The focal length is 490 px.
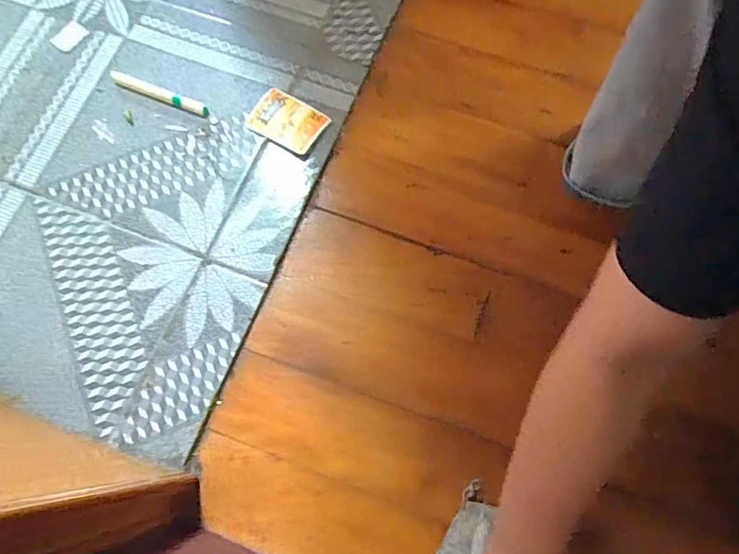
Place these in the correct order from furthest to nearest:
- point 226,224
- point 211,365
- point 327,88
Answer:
1. point 327,88
2. point 226,224
3. point 211,365

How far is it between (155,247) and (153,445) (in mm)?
218

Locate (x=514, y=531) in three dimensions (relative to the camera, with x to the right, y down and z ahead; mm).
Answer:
(108, 189, 349)

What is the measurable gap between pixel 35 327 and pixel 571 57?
0.711 m

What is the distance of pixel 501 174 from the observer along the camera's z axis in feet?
1.971

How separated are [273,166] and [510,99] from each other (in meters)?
0.307

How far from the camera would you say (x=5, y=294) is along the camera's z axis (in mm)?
559

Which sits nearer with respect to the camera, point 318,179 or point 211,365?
point 211,365

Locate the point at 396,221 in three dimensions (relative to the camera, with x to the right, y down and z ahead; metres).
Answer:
(0.033, -0.064, 0.585)

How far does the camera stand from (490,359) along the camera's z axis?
0.514 m

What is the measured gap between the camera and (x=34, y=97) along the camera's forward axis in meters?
0.636

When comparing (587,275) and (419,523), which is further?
(587,275)

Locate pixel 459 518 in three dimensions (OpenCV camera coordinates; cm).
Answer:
(8.9, 23.7, 46.5)

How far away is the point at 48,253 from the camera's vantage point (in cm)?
57.0

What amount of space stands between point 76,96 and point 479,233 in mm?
518

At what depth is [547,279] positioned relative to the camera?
1.775ft

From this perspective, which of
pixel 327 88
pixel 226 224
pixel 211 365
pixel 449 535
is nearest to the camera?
pixel 449 535

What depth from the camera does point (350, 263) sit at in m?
0.567

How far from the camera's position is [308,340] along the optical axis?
1.765 feet

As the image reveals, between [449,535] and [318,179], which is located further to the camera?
[318,179]

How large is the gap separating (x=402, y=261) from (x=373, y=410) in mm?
171

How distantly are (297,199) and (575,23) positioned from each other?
428 millimetres

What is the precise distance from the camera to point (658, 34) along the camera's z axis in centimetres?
33.9
